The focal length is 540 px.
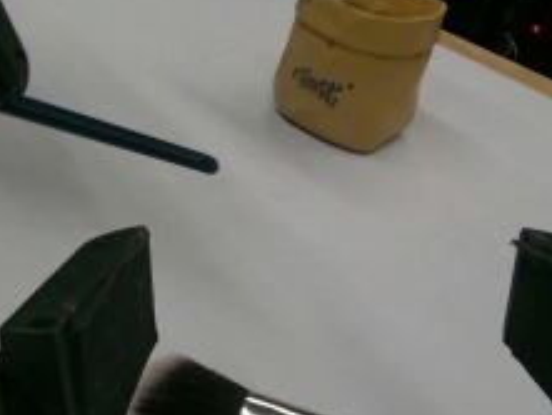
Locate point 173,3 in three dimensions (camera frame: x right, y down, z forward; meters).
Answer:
(-0.085, -0.169, 0.465)

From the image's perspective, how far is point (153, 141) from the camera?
0.536ft

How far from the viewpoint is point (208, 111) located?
1.077ft

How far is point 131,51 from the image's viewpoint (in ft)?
1.249

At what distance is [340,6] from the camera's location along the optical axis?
0.273 m

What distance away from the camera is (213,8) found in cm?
47.2

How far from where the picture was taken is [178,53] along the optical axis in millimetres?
390

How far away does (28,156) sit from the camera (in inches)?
10.57

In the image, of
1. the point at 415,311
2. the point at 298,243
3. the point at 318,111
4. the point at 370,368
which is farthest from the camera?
the point at 318,111

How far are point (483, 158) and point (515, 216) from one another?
0.055 metres

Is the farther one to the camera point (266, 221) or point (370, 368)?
point (266, 221)

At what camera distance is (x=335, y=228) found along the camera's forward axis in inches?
10.02

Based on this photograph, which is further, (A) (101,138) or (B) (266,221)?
(B) (266,221)

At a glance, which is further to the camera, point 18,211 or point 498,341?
point 18,211

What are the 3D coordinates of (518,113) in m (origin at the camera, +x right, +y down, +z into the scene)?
(0.171, -0.066, 0.385)

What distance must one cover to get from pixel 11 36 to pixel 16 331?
0.139 meters

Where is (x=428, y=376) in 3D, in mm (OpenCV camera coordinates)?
(55, 61, 192)

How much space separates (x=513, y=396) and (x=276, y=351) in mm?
87

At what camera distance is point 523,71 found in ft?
1.703

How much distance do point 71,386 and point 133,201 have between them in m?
0.191

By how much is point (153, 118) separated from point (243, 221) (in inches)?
3.97

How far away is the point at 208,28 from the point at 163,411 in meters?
0.343

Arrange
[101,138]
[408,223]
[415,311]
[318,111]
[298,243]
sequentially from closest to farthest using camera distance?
[101,138]
[415,311]
[298,243]
[408,223]
[318,111]
